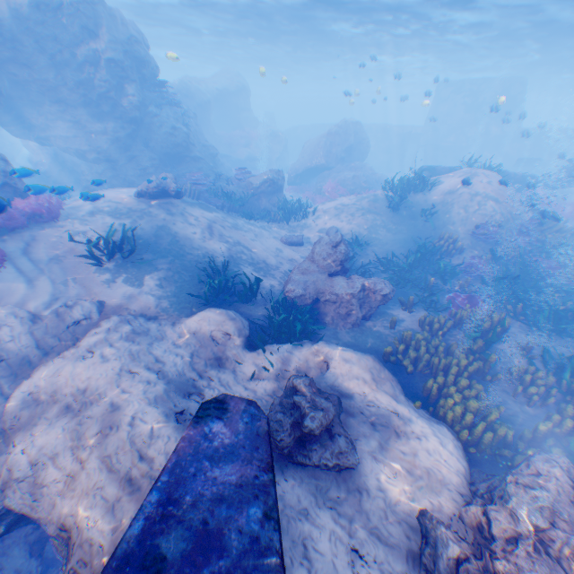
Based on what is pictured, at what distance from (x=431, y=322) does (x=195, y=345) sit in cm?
682

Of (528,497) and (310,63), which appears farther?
(310,63)

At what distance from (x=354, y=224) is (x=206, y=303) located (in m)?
9.09

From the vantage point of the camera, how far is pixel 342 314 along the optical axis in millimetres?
8922

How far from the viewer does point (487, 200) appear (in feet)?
45.1

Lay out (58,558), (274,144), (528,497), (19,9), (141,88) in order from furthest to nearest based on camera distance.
1. (274,144)
2. (141,88)
3. (19,9)
4. (58,558)
5. (528,497)

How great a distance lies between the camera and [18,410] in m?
5.38

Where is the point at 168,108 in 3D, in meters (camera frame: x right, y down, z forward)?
(-7.43, -11.14, 17.95)

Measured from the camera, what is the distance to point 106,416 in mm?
4855

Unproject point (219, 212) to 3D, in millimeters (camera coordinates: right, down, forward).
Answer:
(-3165, -3500, 13414)

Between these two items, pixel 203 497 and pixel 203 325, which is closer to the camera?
pixel 203 497

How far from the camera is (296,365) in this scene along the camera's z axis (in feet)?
22.0

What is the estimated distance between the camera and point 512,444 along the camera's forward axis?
225 inches

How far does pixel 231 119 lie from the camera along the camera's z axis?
34500mm

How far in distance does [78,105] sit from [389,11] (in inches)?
854

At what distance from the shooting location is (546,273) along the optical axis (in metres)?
11.9

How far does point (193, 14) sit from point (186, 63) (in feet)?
87.8

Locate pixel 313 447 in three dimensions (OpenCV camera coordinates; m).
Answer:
(0.42, 2.51, 4.51)

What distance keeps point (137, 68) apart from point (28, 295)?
1483 cm

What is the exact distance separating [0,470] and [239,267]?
7250 millimetres

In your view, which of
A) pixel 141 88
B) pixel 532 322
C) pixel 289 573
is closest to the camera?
pixel 289 573

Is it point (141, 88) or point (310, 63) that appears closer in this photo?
point (141, 88)

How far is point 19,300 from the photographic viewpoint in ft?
22.9
